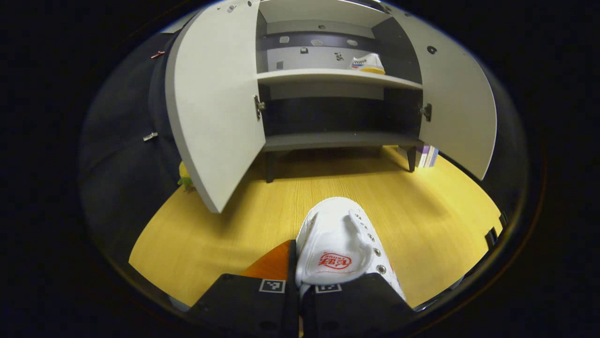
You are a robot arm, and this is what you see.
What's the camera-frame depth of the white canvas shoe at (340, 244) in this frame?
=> about 10.5 centimeters
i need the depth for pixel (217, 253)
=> about 21.4 centimeters
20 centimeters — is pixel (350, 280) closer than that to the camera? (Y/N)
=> Y
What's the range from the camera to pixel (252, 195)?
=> about 37.2 centimeters
